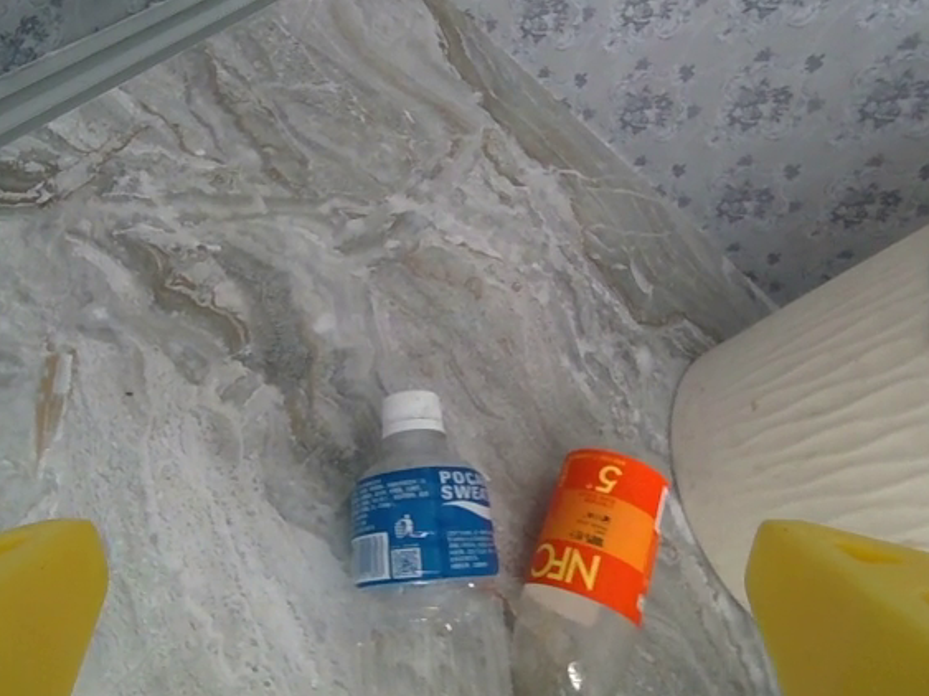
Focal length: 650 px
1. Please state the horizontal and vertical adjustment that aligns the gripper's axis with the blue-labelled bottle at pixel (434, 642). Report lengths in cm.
You'd move 0.6 centimeters right and 20.8 centimeters down.
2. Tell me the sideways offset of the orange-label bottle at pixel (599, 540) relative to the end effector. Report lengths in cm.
8.6 centimeters right, roughly.
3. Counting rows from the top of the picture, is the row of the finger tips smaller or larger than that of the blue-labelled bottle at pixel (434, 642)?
The row number is smaller for the finger tips.
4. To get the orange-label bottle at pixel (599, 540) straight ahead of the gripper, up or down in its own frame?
The gripper should go down.
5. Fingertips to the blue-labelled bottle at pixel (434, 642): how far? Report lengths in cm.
Around 25.5 centimeters, I'd say.
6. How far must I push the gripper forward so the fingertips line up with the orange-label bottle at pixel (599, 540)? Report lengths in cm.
Approx. 16.8 centimeters.
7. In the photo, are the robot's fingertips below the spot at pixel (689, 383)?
Yes.
